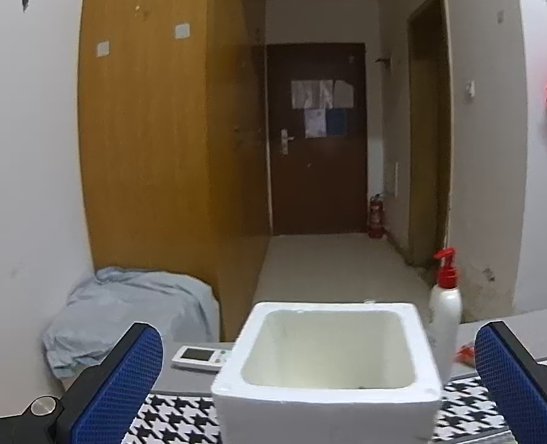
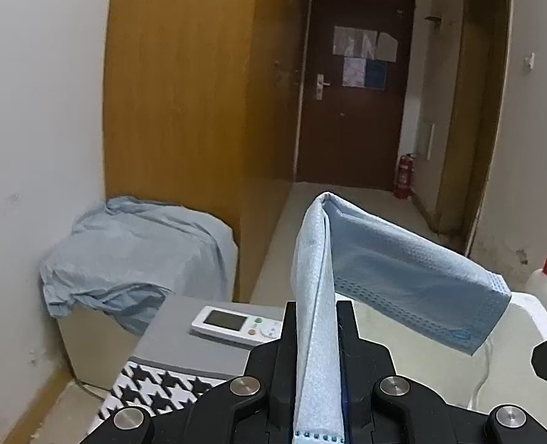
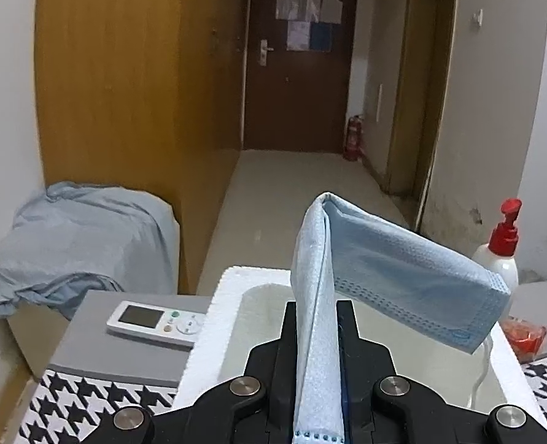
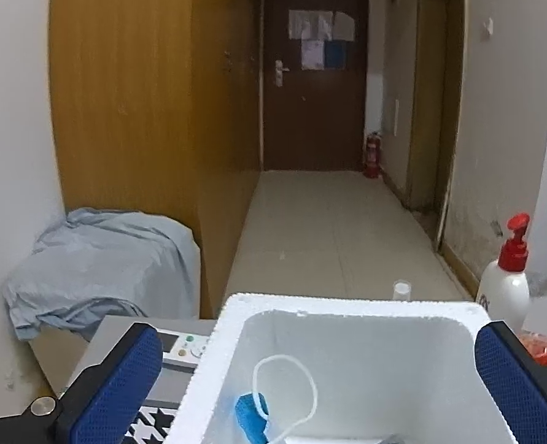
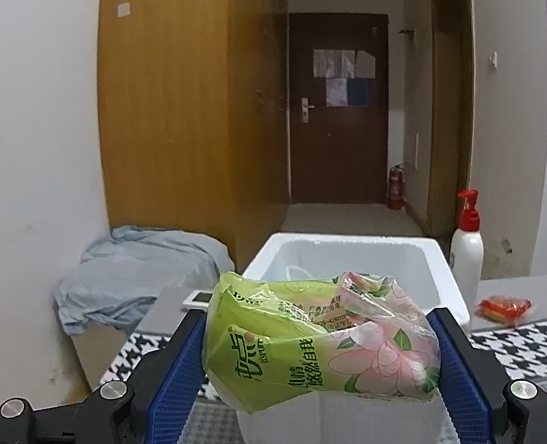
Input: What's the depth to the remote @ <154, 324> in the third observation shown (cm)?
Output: I'd say 41.2 centimeters.
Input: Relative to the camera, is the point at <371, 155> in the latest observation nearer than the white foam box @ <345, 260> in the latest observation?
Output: no
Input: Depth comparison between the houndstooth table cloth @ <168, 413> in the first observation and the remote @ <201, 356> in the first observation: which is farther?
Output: The remote is further away.
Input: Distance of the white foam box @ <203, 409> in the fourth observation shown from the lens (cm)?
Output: The white foam box @ <203, 409> in the fourth observation shown sits about 17.0 centimeters away.
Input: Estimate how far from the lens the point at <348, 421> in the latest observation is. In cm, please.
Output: Close to 27.1 centimeters.
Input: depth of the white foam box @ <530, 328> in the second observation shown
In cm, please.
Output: The white foam box @ <530, 328> in the second observation shown sits about 23.3 centimeters away.
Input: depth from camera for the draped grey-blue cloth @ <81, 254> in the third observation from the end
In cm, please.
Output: I'd estimate 99.8 centimeters.
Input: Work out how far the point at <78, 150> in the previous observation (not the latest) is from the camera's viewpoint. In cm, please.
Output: Roughly 130.9 centimeters from the viewpoint.
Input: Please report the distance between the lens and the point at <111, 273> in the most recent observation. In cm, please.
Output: It's about 128.0 centimeters away.
